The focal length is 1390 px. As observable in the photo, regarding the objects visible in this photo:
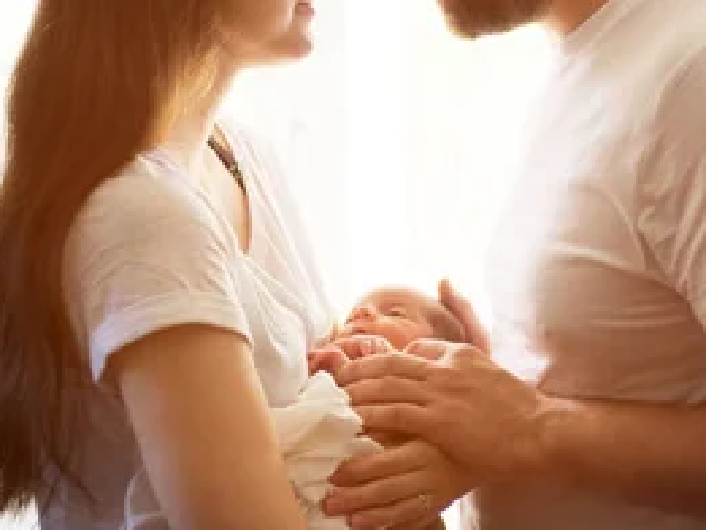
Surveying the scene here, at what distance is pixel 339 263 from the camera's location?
203 cm

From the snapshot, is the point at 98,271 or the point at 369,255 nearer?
the point at 98,271

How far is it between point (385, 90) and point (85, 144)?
94 cm

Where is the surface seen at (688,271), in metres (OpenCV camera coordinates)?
(0.28, 0.01, 1.15)

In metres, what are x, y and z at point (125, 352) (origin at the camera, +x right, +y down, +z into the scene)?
(-0.17, 0.07, 1.07)

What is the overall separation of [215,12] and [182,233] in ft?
0.83

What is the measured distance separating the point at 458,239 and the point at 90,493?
3.04ft

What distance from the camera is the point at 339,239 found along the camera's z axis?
2031 millimetres

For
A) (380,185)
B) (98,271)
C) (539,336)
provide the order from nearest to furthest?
1. (98,271)
2. (539,336)
3. (380,185)

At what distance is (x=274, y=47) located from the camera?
4.38 feet

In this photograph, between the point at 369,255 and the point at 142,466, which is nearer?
the point at 142,466

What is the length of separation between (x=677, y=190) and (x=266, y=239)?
0.41 m

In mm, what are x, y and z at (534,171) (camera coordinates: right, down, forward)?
(177, -91, 1344)

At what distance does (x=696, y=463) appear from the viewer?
1167mm

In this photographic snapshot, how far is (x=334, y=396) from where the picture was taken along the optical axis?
121cm

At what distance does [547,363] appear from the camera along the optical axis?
4.25ft

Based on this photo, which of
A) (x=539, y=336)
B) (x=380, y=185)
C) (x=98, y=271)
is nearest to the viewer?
(x=98, y=271)

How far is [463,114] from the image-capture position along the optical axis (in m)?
2.01

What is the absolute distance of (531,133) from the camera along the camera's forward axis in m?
1.39

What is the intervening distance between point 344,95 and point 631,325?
89 centimetres

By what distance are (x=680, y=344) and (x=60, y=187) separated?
552 mm

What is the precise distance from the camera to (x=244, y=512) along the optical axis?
106cm

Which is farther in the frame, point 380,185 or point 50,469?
point 380,185
